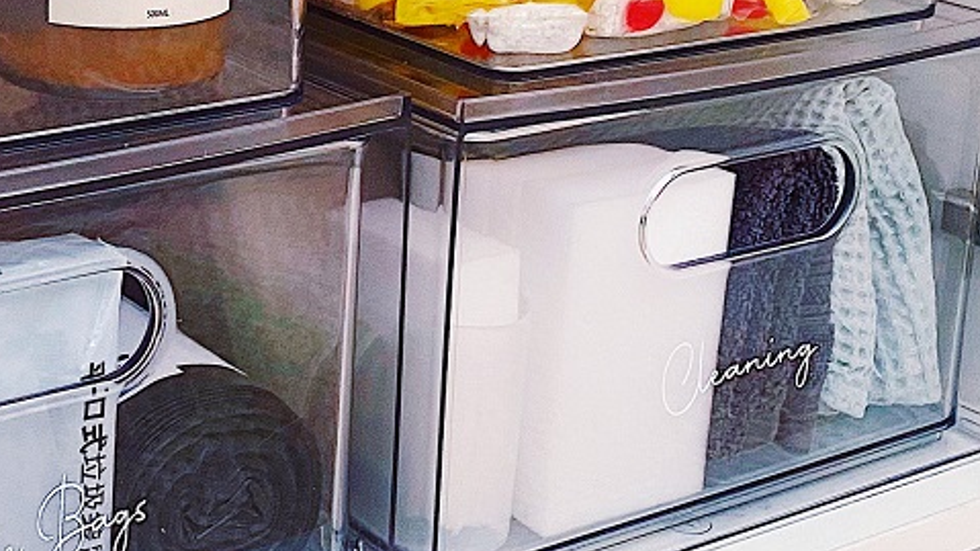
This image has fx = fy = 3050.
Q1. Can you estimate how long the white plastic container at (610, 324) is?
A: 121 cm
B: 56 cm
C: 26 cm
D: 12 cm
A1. D: 12 cm

